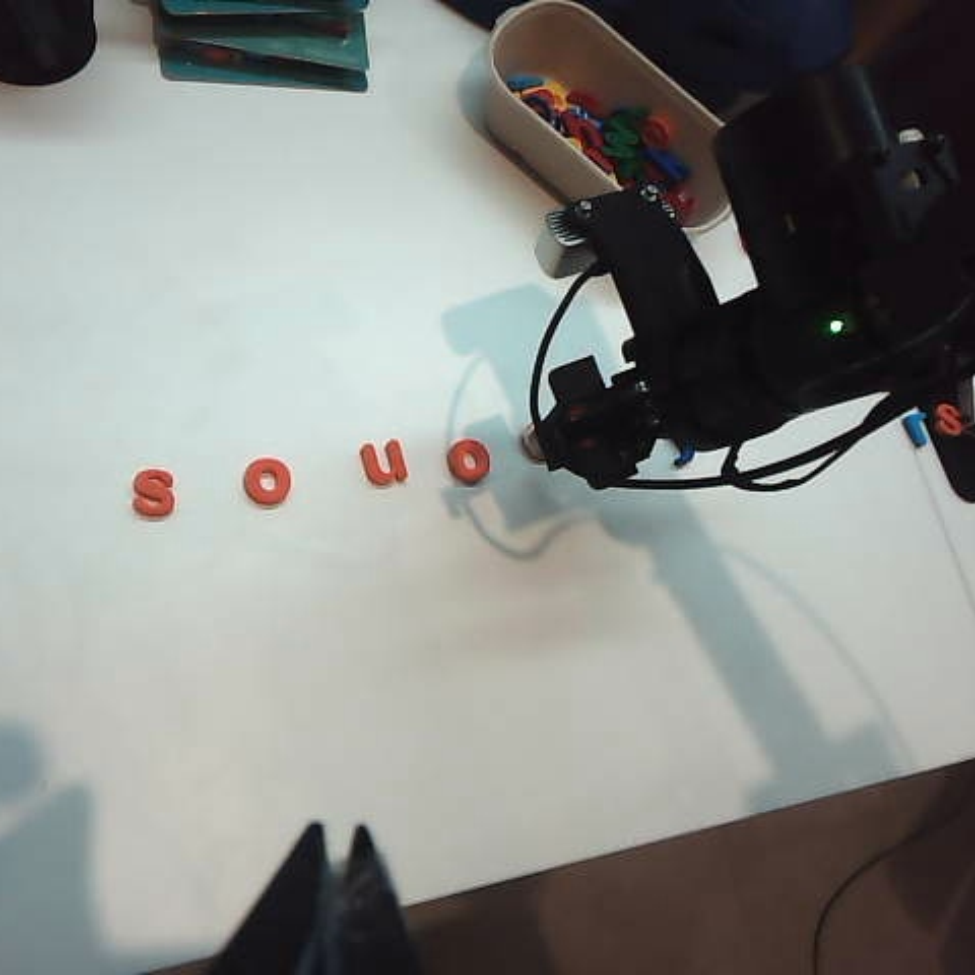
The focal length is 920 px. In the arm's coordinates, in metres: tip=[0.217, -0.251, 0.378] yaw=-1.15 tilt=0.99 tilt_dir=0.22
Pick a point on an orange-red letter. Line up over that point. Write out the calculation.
Orange-red letter: pixel (153, 486)
Spot straight below the gripper: (150, 917)
Offset right in the image ≈ -0.029 m
Offset up in the image ≈ 0.193 m
Image right, in the arm's axes = (cos(yaw), sin(yaw)) = (cos(-1.15), sin(-1.15)) = (0.408, -0.913)
Image up, in the arm's axes = (-sin(yaw), cos(yaw)) = (0.913, 0.408)
Move = offset right * image right + offset up * image up = -0.029 * (0.408, -0.913) + 0.193 * (0.913, 0.408) = (0.164, 0.105) m
New position = tip + move = (0.217, -0.251) + (0.164, 0.105) = (0.381, -0.146) m
Distance to move = sqrt(0.164^2 + 0.105^2) = 0.195 m
Lined up before moving (within 0.02 m)? 0.195 >= 0.02, so no
